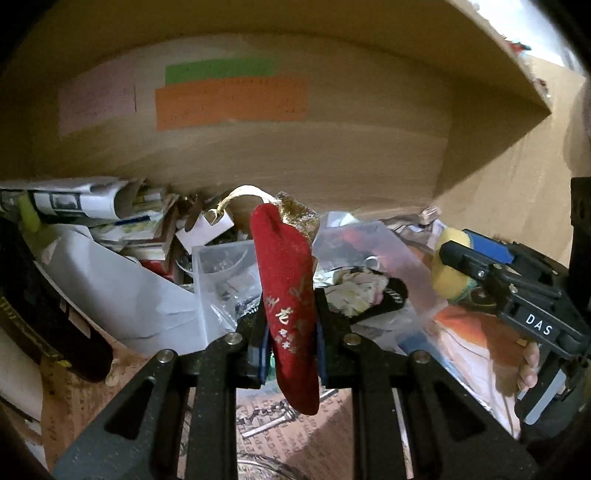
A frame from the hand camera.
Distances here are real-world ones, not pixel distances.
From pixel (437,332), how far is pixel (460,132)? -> approx. 38 cm
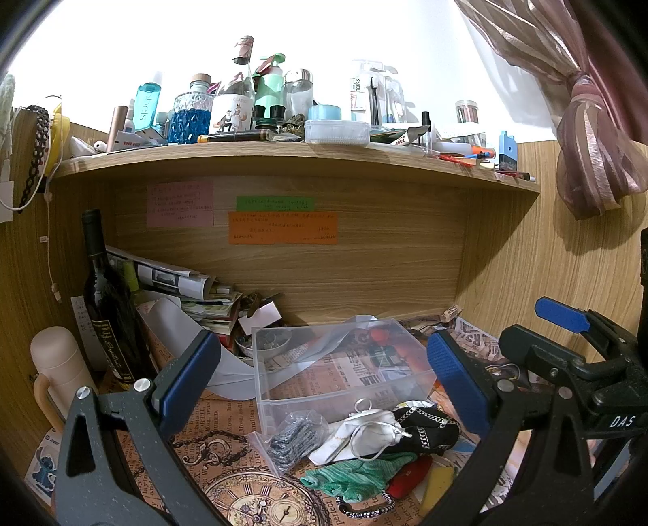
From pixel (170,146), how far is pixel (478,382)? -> approx. 29 cm
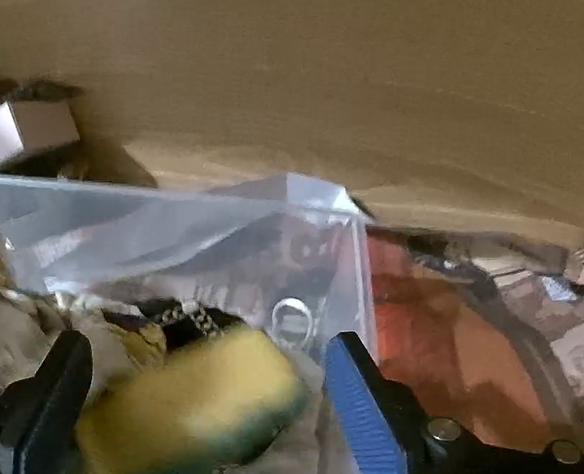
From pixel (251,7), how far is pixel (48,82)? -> approx. 16 cm
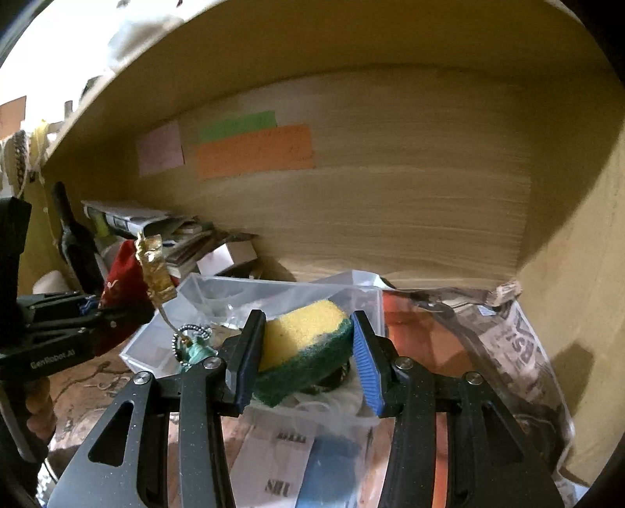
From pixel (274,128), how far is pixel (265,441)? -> approx. 37 cm
